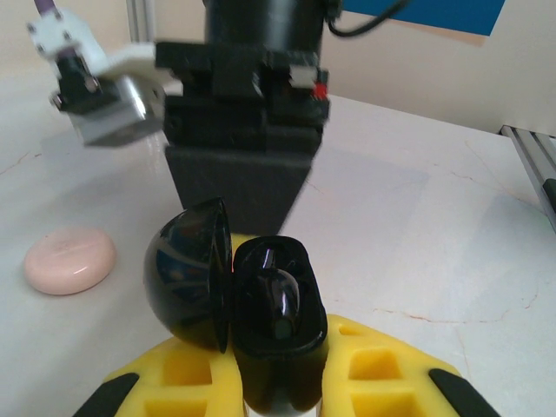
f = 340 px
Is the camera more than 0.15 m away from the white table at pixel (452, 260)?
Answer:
yes
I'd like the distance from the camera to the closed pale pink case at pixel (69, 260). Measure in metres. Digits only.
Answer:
0.197
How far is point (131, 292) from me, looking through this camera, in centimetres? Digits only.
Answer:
20.8
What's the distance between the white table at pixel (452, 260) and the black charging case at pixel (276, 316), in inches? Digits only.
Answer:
9.8
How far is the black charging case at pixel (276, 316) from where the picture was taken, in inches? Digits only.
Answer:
2.5
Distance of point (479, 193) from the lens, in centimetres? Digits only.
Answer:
36.7
